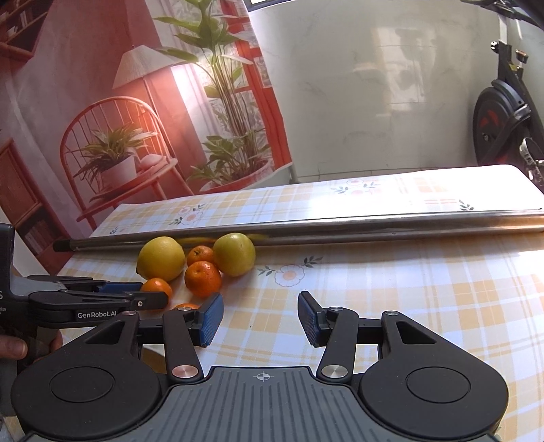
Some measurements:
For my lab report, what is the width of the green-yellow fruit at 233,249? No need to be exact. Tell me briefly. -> Close to 44 mm.
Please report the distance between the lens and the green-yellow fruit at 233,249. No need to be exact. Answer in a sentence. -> It's 257 mm away.
